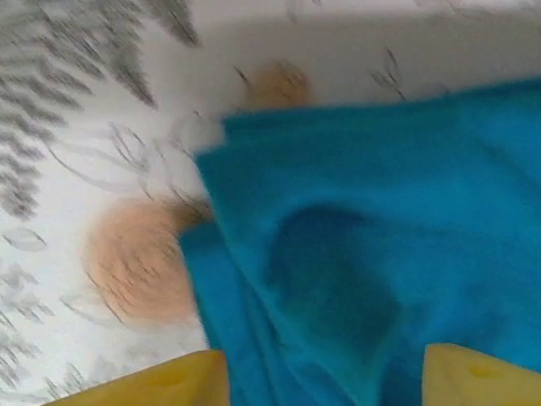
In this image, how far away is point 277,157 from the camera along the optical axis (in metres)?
0.132

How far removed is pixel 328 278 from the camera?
142mm

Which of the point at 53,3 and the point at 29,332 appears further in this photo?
the point at 29,332

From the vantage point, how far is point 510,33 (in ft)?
0.480

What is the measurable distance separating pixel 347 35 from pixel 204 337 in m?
0.099

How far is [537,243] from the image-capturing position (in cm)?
14.2

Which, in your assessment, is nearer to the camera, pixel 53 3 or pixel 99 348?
pixel 53 3

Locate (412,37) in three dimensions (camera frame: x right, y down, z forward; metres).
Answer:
(0.040, -0.047, 0.143)

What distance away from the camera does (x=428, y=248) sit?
0.465ft

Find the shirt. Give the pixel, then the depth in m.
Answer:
[514,194], 0.136 m

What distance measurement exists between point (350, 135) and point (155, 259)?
0.066 metres

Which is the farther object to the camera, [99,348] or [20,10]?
[99,348]

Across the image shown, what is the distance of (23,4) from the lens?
0.128m

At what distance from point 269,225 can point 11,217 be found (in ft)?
0.227

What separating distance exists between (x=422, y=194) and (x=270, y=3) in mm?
64

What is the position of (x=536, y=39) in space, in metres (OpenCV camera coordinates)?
(0.079, -0.049, 0.148)

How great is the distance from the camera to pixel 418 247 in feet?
0.464

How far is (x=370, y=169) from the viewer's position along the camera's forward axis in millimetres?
132
